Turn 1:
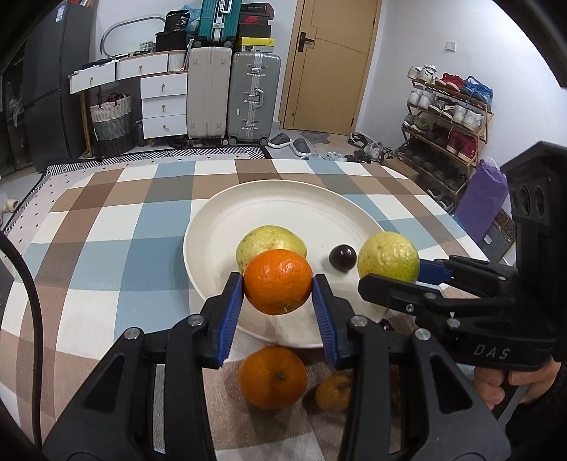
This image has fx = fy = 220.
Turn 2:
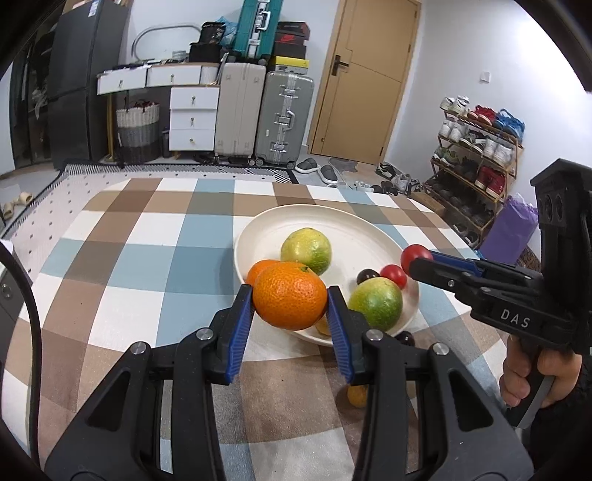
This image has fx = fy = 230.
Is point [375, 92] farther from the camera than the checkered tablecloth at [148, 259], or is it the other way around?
point [375, 92]
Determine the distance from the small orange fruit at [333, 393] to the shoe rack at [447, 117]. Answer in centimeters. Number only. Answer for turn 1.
158.8
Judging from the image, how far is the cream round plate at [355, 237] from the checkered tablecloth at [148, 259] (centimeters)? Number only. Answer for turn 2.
25.1
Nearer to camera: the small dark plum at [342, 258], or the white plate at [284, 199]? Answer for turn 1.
small dark plum
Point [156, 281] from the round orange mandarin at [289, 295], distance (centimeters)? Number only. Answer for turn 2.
15.1
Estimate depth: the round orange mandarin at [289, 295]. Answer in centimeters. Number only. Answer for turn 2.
10.2
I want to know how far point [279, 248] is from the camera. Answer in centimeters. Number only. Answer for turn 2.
25.0
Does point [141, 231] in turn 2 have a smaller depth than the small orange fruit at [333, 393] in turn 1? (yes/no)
no
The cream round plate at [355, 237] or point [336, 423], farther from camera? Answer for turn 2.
cream round plate at [355, 237]
